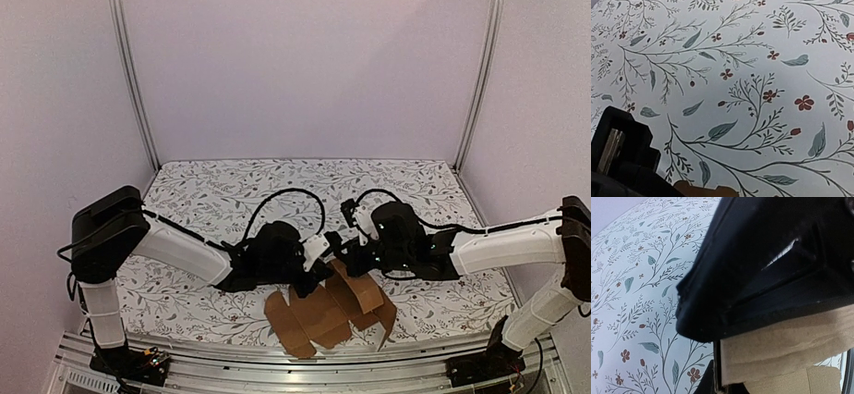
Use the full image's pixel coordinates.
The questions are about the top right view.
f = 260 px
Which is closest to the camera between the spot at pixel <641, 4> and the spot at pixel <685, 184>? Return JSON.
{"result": "spot at pixel <685, 184>"}
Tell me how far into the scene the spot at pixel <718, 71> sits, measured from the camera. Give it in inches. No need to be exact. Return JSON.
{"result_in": 11}
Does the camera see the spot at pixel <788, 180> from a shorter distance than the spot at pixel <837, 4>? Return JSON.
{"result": true}
